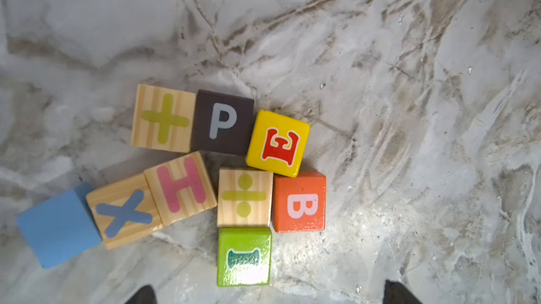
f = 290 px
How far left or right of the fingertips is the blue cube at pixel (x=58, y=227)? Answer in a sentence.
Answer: Measured left/right from the fingertips, the blue cube at pixel (x=58, y=227) sits 104 mm left.
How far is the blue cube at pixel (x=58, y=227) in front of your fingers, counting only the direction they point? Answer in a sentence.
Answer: Counting only the direction the gripper points, the blue cube at pixel (x=58, y=227) is ahead of the jaw tips by 43 mm.
